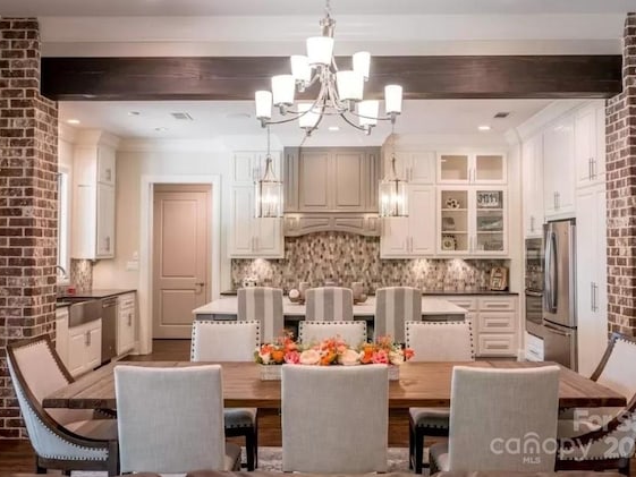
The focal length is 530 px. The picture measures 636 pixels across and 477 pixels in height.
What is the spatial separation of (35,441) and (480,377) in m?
2.01

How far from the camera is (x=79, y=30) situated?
3.83 meters

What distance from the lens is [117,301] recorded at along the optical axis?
6.37 meters

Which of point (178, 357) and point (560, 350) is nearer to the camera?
point (560, 350)

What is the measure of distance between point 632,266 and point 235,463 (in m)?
2.96

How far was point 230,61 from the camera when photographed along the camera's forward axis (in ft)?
12.6

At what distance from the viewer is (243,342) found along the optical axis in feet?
11.0

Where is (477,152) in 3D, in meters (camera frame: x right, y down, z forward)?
(2.07, -1.12, 6.79)

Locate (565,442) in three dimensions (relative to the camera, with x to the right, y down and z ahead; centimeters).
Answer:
(115, 95, 244)

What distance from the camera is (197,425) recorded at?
2.08m

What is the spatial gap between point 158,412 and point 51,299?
2.39 meters

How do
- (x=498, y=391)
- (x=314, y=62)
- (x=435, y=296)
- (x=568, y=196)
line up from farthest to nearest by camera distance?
(x=435, y=296) → (x=568, y=196) → (x=314, y=62) → (x=498, y=391)

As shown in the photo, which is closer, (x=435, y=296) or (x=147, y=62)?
(x=147, y=62)

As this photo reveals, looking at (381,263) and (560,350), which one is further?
(381,263)

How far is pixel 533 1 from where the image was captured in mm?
3490

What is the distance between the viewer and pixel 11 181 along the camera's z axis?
3.79 meters

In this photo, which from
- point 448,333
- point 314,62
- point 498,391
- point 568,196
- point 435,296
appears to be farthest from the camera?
point 435,296

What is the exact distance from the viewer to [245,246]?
6878 mm

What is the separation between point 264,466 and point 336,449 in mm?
1526

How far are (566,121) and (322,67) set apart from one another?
3325mm

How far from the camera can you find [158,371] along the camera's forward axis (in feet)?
6.75

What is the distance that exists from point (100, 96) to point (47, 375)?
6.98ft

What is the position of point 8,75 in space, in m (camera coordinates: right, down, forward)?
(-2.21, -1.17, 3.80)
